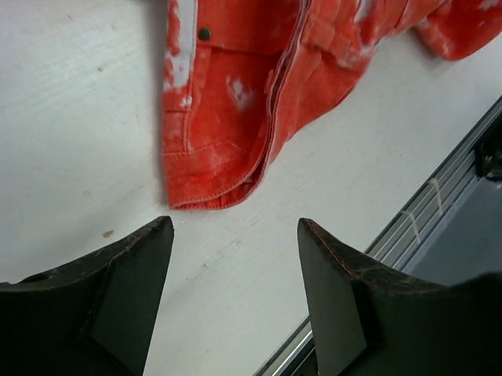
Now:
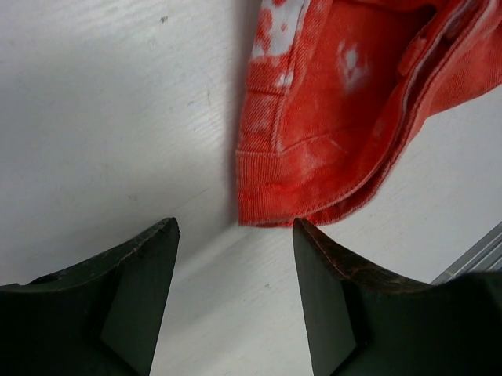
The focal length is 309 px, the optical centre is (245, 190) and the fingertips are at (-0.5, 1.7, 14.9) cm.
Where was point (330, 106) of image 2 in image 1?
[229, 121]
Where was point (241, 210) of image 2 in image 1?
[169, 197]
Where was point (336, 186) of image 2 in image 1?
[238, 173]
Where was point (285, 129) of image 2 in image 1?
[193, 135]
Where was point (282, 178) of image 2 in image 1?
[196, 170]
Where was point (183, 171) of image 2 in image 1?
[123, 171]
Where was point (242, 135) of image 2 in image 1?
[163, 142]
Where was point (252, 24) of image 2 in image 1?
[161, 69]
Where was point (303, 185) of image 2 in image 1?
[215, 176]
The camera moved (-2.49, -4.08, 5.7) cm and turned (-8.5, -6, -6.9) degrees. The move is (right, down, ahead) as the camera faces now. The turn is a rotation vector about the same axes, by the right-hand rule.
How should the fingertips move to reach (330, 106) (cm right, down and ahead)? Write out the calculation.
Match in image 1: (229, 121)
Lens distortion: small
Without the rotation = (229, 121) rotated by (8.5, 6, 6.9) degrees = (273, 71)
Parallax in x = 273 − 330 = -57 px
Pixels from centre = 273 − 245 = 28 px
Depth = (focal length × move right − pixels from centre × move ahead) ÷ parallax = (309 × (-2.49) − 28 × 5.7) ÷ (-57) = (-769.41 − 159.6) ÷ (-57) = -929.01 ÷ (-57) = 16.3 cm
Right of the camera = (x − centre x) × depth ÷ focal length = (330 − 245) × 16.3 ÷ 309 = 4.5 cm
Down from the camera = (y − centre y) × depth ÷ focal length = (106 − 190) × 16.3 ÷ 309 = -4.4 cm
From the fingertips = (right, down, depth) − fingertips = (4.5, -4.4, 16.3) − (-0.5, 1.7, 14.9) = (5.0, -6.1, 1.4) cm
Would closing now pinch that exact spot? no
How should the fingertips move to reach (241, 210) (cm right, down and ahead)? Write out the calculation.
Match in image 1: (169, 197)
Lens distortion: small
Without the rotation = (169, 197) rotated by (8.5, 6, 6.9) degrees = (204, 144)
Parallax in y = 144 − 210 = -66 px
Pixels from centre = 144 − 190 = -46 px
Depth = (focal length × move down − pixels from centre × move ahead) ÷ parallax = (309 × (-4.08) − (-46) × 5.7) ÷ (-66) = (-1260.72 − (-262.2)) ÷ (-66) = -998.52 ÷ (-66) = 15.1 cm
Right of the camera = (x − centre x) × depth ÷ focal length = (241 − 245) × 15.1 ÷ 309 = -0.2 cm
Down from the camera = (y − centre y) × depth ÷ focal length = (210 − 190) × 15.1 ÷ 309 = 1.0 cm
From the fingertips = (right, down, depth) − fingertips = (-0.2, 1.0, 15.1) − (-0.5, 1.7, 14.9) = (0.3, -0.7, 0.2) cm
Would closing now pinch that exact spot? maybe
